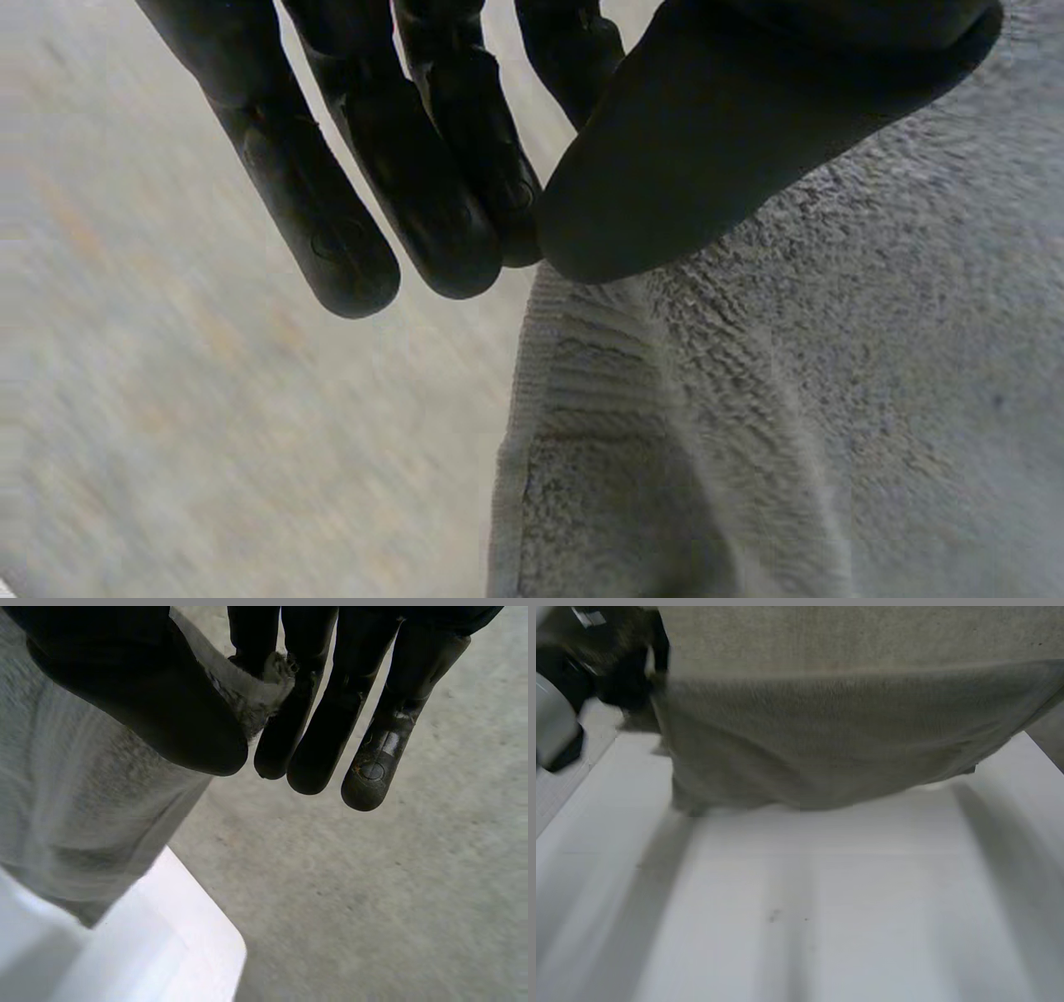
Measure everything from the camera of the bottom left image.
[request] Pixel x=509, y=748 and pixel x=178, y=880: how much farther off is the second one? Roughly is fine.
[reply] ~12 cm.
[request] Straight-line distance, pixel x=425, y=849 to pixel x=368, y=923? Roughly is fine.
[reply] ~20 cm.
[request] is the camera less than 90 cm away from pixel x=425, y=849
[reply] Yes.
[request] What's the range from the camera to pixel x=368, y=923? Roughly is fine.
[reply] ~71 cm.
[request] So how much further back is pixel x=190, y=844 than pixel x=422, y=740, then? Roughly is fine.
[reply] ~14 cm.
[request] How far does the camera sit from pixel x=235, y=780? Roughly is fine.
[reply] ~71 cm.
